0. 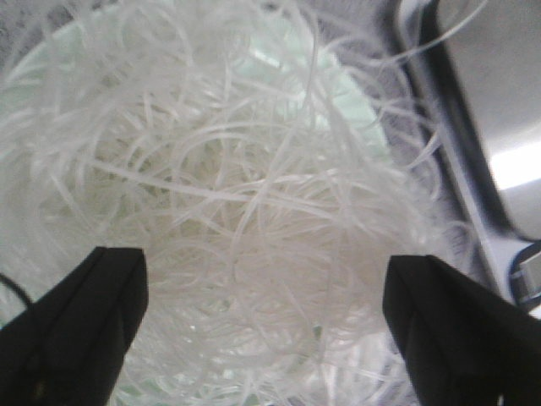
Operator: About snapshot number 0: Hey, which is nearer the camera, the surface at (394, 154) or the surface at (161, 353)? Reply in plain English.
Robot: The nearer to the camera, of the surface at (394, 154) and the surface at (161, 353), is the surface at (161, 353).
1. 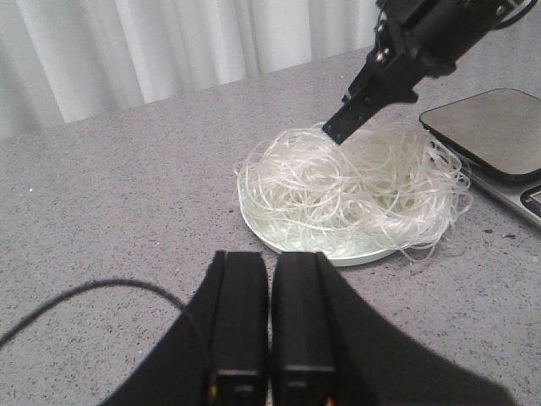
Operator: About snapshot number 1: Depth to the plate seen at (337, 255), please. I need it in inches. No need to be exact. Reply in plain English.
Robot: The z-distance from the camera to the plate seen at (337, 255) is 14 in.
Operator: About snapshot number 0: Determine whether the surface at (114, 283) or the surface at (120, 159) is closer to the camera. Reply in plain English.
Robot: Of the surface at (114, 283) and the surface at (120, 159), the camera is closer to the surface at (114, 283).
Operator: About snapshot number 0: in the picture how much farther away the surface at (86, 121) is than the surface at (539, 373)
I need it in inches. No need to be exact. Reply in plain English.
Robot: Taking the surface at (539, 373) as the reference, the surface at (86, 121) is farther away by 5 in.
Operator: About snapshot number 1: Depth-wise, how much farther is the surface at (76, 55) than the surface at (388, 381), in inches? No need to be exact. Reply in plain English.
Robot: The depth gap between the surface at (388, 381) and the farther surface at (76, 55) is 22 in.
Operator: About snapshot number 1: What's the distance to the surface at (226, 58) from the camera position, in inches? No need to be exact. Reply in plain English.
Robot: Measured from the camera, the surface at (226, 58) is 27 in away.
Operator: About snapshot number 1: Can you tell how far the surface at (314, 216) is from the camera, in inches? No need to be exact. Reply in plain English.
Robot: The image puts the surface at (314, 216) at a depth of 14 in.
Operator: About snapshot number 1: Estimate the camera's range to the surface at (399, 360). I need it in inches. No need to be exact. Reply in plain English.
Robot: From where the picture was taken, the surface at (399, 360) is about 3 in away.
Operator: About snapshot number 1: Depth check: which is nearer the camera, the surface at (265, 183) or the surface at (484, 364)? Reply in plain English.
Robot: Comparing the surface at (265, 183) and the surface at (484, 364), the smaller distance from the camera belongs to the surface at (484, 364).
